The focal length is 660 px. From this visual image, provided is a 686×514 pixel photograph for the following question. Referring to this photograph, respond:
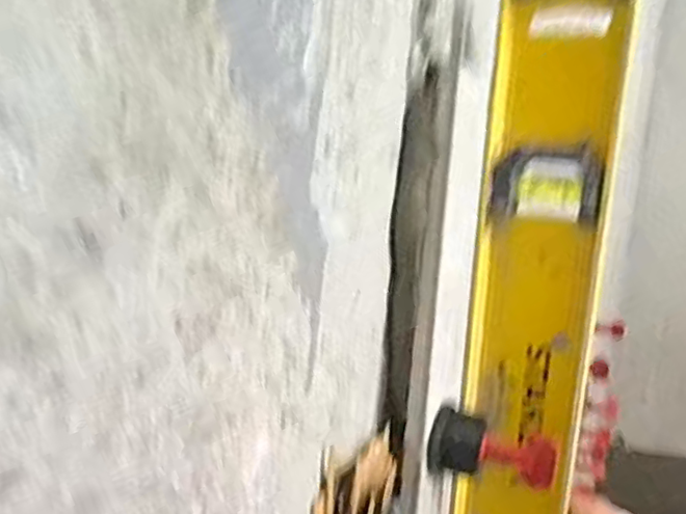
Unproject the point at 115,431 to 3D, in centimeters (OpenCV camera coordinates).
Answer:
(-4.7, 3.7, 14.0)

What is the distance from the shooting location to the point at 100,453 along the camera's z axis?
0.136m

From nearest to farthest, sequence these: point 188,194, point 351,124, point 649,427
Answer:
point 188,194, point 351,124, point 649,427

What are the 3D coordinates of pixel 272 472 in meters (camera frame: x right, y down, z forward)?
(-0.021, 0.066, 0.198)

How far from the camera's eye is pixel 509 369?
29.6 centimetres

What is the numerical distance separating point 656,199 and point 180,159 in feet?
6.197

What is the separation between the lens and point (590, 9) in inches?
10.29

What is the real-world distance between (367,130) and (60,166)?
12.3 cm

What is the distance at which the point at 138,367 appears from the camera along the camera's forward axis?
0.472ft

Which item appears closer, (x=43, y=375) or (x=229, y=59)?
(x=43, y=375)

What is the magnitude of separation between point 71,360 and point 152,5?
71 millimetres

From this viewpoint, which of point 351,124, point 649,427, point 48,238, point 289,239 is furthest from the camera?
point 649,427

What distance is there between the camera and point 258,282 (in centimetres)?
18.1

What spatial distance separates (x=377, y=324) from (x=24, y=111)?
16.1 cm

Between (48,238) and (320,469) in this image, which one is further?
(320,469)

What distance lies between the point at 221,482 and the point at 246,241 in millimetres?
64

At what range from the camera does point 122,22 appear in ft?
0.431

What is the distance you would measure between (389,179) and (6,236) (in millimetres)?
154

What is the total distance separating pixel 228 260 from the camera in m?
0.168

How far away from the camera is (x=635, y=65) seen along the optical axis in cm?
159.5

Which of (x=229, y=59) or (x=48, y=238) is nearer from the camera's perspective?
(x=48, y=238)

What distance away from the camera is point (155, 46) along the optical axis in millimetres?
139

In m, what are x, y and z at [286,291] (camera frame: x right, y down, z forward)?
(-0.016, 0.010, 0.192)
